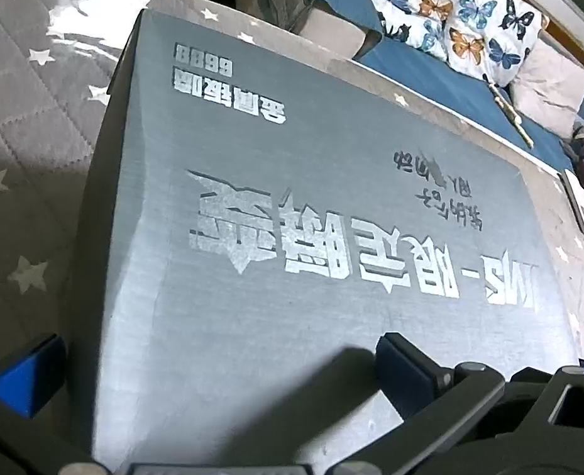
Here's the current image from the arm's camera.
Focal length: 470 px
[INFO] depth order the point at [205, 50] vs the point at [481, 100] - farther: the point at [481, 100]
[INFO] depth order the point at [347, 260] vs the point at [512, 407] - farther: the point at [347, 260]
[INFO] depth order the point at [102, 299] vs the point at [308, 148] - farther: the point at [308, 148]
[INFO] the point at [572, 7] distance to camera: 2.67 m
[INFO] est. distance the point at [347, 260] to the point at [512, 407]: 0.09 m
